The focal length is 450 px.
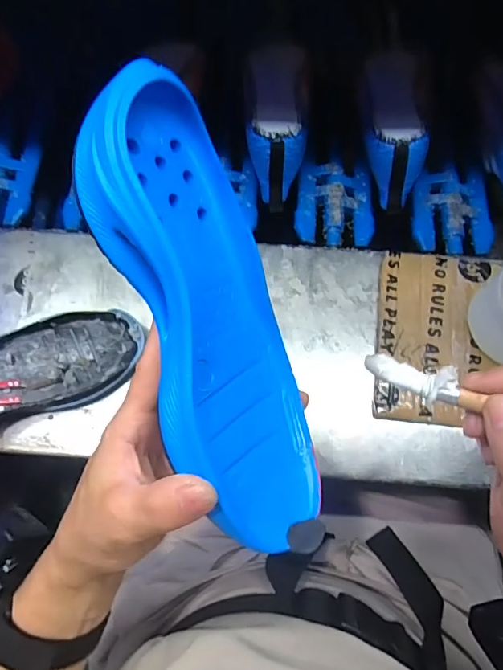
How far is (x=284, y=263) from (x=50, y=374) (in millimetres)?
261

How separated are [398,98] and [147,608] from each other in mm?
616

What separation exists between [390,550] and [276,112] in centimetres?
49.0

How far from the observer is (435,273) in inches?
18.83

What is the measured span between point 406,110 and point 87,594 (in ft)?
1.785

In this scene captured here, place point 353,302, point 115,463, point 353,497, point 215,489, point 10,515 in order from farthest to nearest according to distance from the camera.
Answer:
1. point 353,497
2. point 353,302
3. point 10,515
4. point 115,463
5. point 215,489

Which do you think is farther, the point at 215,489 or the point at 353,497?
the point at 353,497

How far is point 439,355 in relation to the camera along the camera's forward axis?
17.54 inches

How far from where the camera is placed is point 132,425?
0.254 m

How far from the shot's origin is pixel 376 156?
49.9 centimetres

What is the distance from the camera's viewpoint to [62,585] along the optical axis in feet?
0.865

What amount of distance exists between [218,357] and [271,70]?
42.6cm

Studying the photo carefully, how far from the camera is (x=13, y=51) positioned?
0.627 meters

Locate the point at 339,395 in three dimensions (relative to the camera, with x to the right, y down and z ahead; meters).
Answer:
(0.086, 0.059, 0.443)

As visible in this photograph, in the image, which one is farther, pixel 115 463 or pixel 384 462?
pixel 384 462

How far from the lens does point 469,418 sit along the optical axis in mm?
259

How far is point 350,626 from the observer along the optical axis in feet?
1.093

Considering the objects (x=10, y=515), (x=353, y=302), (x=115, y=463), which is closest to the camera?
(x=115, y=463)

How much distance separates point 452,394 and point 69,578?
24.1 cm

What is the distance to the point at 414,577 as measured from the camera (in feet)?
1.507

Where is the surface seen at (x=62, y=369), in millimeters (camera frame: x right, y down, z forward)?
(-182, 34, 438)

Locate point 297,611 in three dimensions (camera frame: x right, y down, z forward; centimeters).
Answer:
(3.5, 20.9, 34.3)

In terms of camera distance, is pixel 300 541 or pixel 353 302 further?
pixel 353 302
